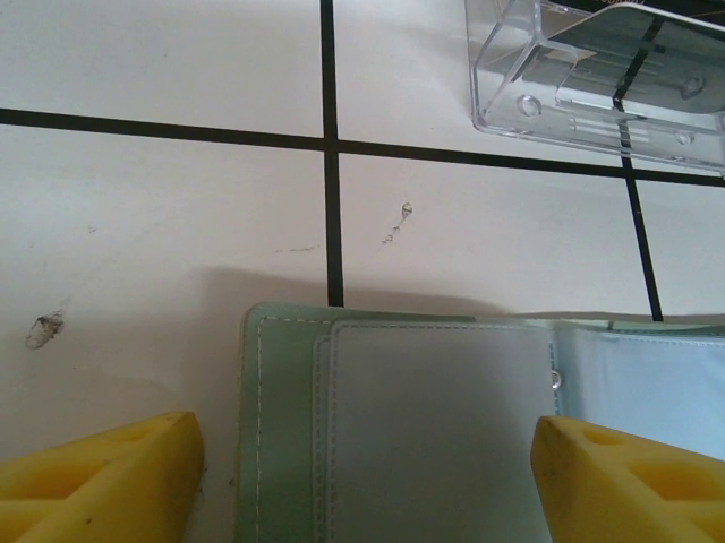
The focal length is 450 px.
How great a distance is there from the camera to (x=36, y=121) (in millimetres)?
103

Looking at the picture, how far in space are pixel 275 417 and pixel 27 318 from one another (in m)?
0.056

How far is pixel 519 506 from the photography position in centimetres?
9.8

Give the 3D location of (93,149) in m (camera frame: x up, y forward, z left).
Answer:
(0.029, 0.104, 0.063)

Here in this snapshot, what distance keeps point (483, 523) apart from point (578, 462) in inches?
1.24

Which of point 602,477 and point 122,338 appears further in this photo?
point 122,338

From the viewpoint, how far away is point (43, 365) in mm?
92

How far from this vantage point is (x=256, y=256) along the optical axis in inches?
4.26

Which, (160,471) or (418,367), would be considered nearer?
(160,471)

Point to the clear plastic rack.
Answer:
[532,108]

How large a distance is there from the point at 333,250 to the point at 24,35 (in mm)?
90

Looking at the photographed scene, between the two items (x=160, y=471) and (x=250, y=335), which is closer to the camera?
(x=160, y=471)

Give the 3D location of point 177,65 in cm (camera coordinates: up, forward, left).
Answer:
(5.4, 11.5, 4.7)

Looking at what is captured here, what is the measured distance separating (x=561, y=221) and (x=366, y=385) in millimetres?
79

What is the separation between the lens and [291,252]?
0.363ft

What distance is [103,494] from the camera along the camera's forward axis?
0.202 feet

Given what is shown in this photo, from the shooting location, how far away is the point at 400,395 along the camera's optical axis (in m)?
0.100

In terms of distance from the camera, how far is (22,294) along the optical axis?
94 mm
